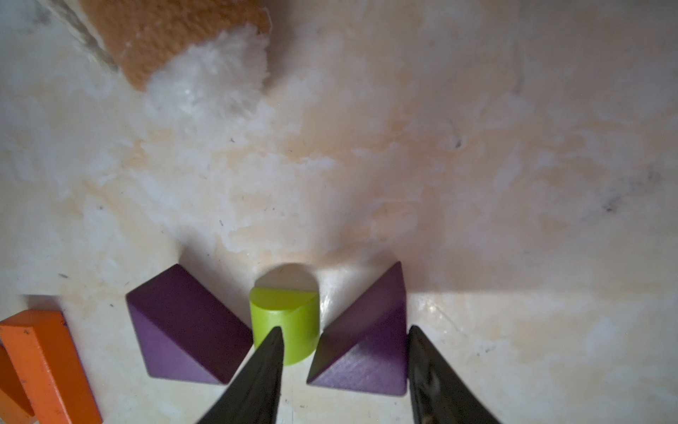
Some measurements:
Which of the two, the lime-green stub at [284, 322] or the inner purple triangle at [183, 330], is closer to the gripper's fingertips right now? Answer in JSON. -> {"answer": "lime-green stub"}
What is the camera-frame offset (left/right, up/down, forward/back) of the outer purple triangle at [366, 348] relative to the lime-green stub at [284, 322]? Give it in millimeters. Count right and up and forward as positive. Answer in JSON. -> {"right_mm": 35, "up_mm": -2, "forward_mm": -17}
